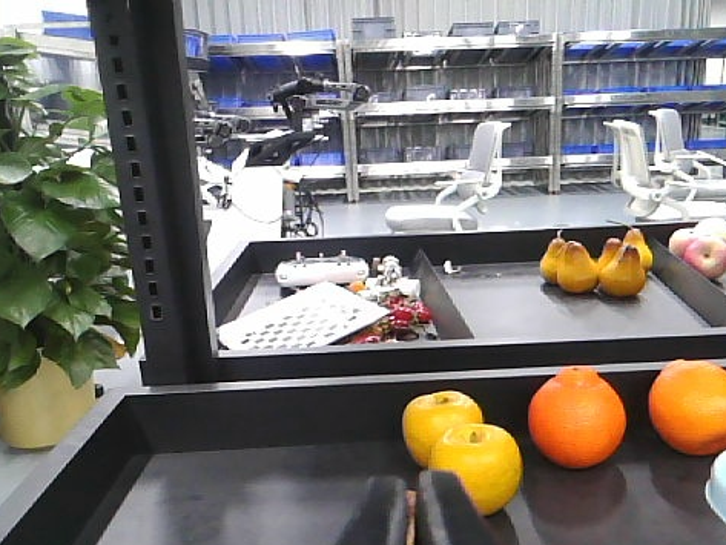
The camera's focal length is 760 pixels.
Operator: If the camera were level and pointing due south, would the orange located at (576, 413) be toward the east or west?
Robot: west
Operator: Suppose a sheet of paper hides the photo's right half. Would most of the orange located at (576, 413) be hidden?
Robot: yes
